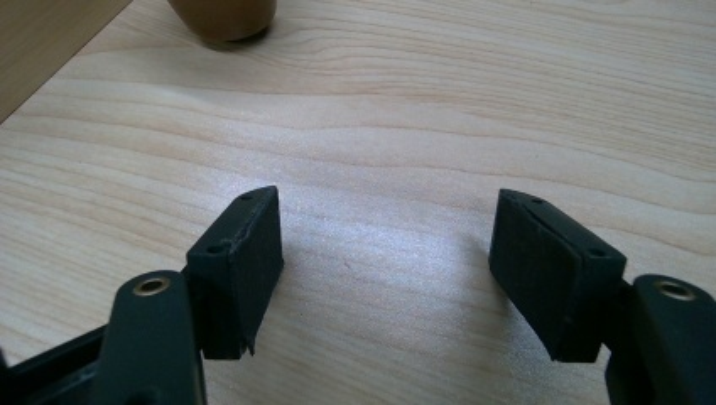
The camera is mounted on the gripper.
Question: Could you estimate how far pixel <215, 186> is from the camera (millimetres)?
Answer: 119 mm

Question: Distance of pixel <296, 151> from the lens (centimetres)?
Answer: 12.6 cm

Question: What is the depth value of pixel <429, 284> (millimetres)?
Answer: 103 mm

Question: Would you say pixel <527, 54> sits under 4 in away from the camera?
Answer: no

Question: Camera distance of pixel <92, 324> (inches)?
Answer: 3.8 in

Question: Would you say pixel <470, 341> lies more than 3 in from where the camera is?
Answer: yes

